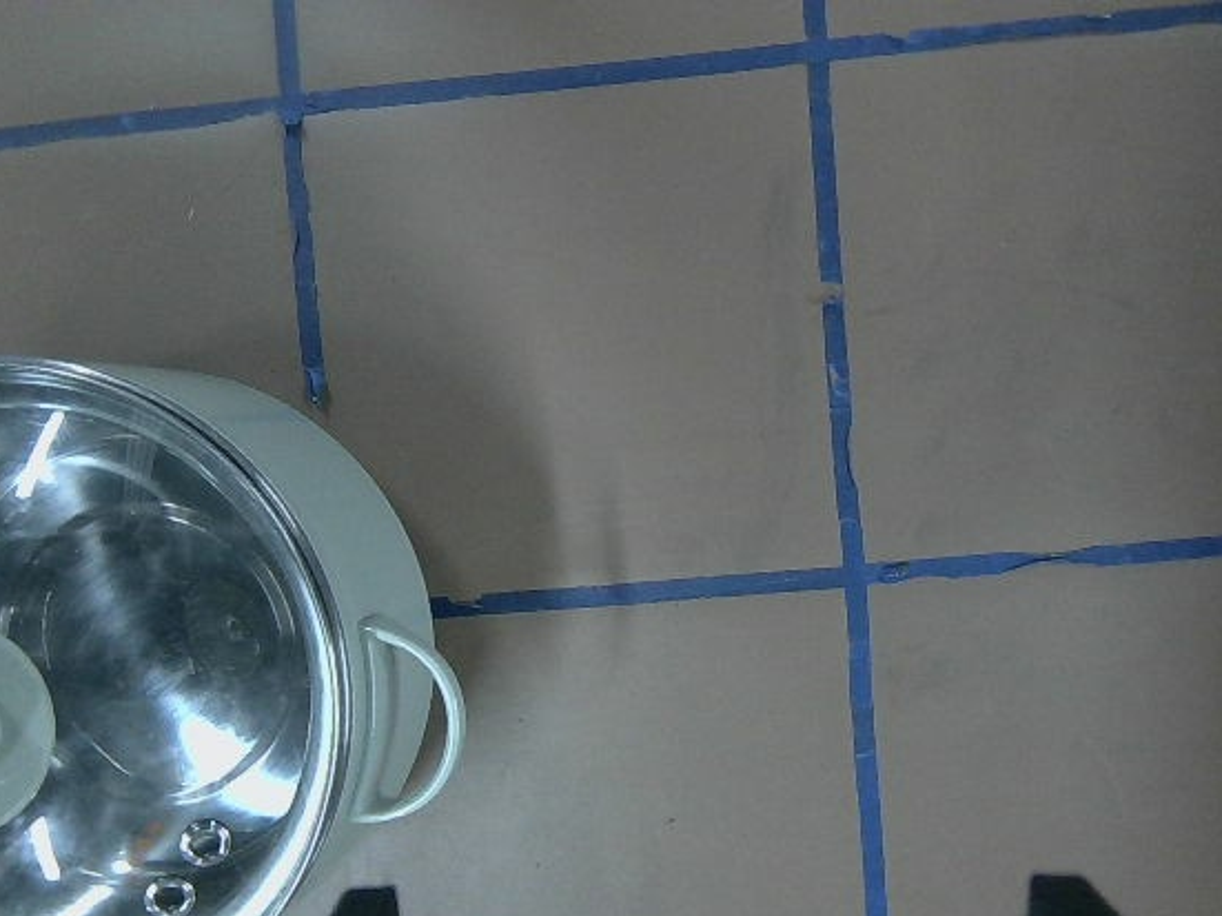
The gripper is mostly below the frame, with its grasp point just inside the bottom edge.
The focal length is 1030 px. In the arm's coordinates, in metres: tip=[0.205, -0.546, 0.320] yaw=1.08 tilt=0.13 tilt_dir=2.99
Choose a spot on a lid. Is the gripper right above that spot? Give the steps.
Lid: pixel (114, 602)
Where the gripper would land: (688, 660)
Offset right in the picture ≈ -0.254 m
Offset up in the picture ≈ 0.034 m
Picture right, in the arm's axes = (cos(yaw), sin(yaw)) = (cos(1.08), sin(1.08)) = (0.471, 0.882)
Picture up, in the arm's axes = (-sin(yaw), cos(yaw)) = (-0.882, 0.471)
Move = offset right * picture right + offset up * picture up = -0.254 * (0.471, 0.882) + 0.034 * (-0.882, 0.471) = (-0.150, -0.208) m
New position = tip + move = (0.205, -0.546) + (-0.150, -0.208) = (0.055, -0.754) m
Length of the move = sqrt((-0.150)^2 + (-0.208)^2) = 0.256 m
Lined up (within 0.02 m)? 0.256 >= 0.02, so no
